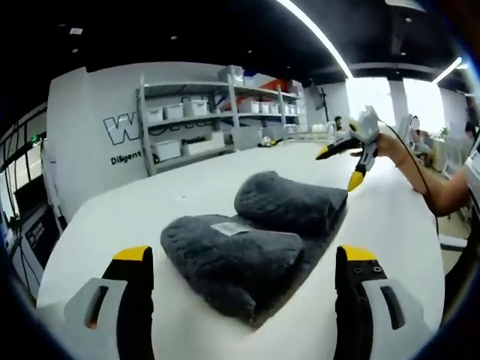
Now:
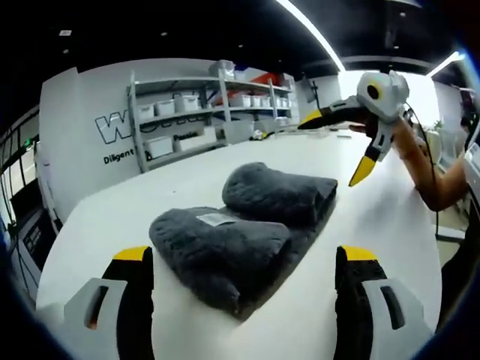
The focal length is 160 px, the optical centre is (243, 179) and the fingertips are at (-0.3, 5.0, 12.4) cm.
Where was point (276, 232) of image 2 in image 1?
[291, 243]
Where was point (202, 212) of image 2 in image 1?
[215, 221]
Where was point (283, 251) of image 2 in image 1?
[298, 261]
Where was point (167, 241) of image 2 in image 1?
[180, 249]
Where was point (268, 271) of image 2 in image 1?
[282, 281]
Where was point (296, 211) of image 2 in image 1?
[310, 222]
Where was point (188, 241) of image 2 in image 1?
[203, 250]
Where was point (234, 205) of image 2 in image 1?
[246, 214]
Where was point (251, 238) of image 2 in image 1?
[267, 248]
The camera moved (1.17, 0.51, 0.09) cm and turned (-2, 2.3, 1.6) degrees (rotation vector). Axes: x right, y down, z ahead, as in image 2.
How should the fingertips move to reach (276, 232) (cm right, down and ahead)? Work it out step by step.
Match in image 1: (291, 243)
Lens distortion: small
With the camera's turn undone = (291, 243) rotated by (2, -2.3, -1.6) degrees = (285, 235)
Disparity in x = 285 - 276 = 9 px, too small to triangulate
Depth by eye ≈ 16.0 cm
Right of the camera ≈ 3.5 cm
Down from the camera ≈ 5.6 cm
From the fingertips = (right, down, depth) - fingertips = (3.5, 5.6, 16.0) - (-0.3, 5.0, 12.4) = (3.8, 0.6, 3.6) cm
Would closing now pinch that exact spot? no
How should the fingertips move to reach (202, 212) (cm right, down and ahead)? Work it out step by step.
Match in image 1: (215, 221)
Lens distortion: small
With the camera's turn undone = (215, 221) rotated by (2, -2.3, -1.6) degrees = (210, 216)
Disparity in x = 210 - 202 = 8 px, too small to triangulate
Depth by eye ≈ 19.9 cm
Right of the camera ≈ -5.3 cm
Down from the camera ≈ 4.2 cm
From the fingertips = (right, down, depth) - fingertips = (-5.3, 4.2, 19.9) - (-0.3, 5.0, 12.4) = (-5.0, -0.8, 7.5) cm
Would closing now pinch that exact spot? no
